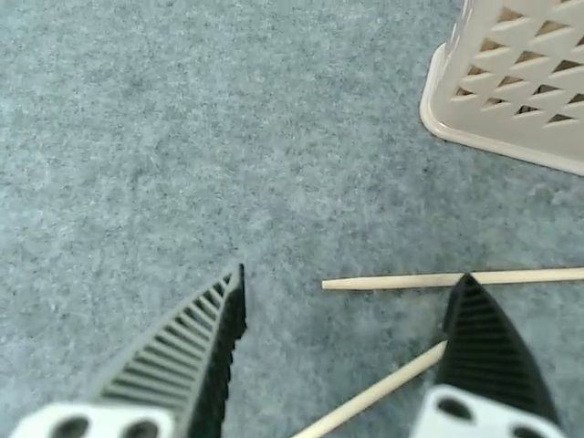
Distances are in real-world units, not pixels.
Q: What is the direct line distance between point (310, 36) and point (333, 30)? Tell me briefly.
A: Straight line: 0.5 inches.
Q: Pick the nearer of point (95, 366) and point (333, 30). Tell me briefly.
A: Point (95, 366) is nearer.
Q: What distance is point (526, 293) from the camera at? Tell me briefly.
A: Approximately 7.1 inches.
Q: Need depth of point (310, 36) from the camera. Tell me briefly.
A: Looks like 8.4 inches.
